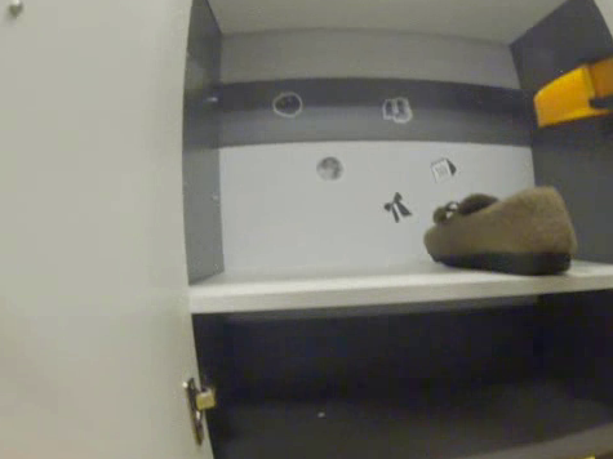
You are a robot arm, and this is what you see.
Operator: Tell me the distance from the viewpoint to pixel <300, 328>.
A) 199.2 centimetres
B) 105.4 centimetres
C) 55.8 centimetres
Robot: C
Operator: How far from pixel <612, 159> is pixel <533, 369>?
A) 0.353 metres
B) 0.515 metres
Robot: A
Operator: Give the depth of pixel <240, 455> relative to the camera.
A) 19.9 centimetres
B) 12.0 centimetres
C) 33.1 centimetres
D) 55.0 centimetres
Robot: C
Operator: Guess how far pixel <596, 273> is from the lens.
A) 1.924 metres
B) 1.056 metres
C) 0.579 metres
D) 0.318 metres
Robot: D
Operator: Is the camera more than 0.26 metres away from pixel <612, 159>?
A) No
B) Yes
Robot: B
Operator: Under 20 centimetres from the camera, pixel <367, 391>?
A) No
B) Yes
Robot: A
